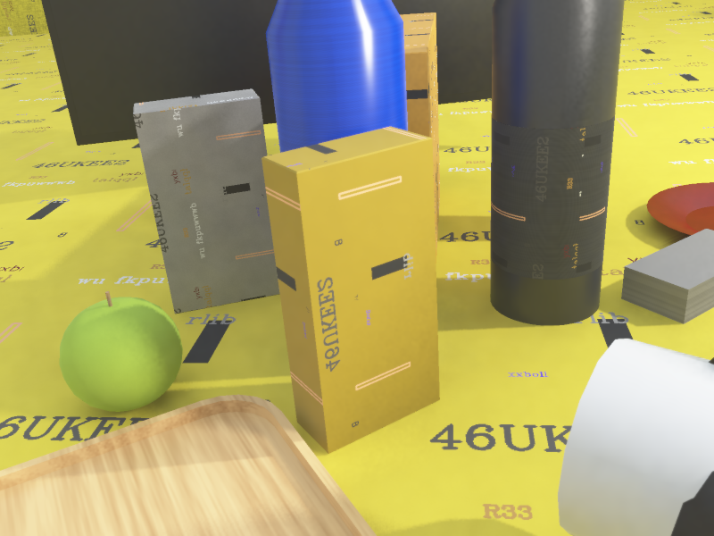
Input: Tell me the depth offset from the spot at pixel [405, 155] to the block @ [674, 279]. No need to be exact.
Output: 0.15 m
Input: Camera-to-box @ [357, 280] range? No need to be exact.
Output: 0.40 m
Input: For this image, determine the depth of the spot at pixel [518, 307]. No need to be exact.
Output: 0.55 m
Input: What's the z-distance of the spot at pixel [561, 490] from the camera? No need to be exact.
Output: 0.28 m
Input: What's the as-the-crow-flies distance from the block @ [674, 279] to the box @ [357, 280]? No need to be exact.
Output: 0.28 m
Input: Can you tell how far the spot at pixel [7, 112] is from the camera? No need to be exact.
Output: 1.51 m
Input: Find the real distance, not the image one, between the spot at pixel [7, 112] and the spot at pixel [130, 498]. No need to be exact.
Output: 1.35 m
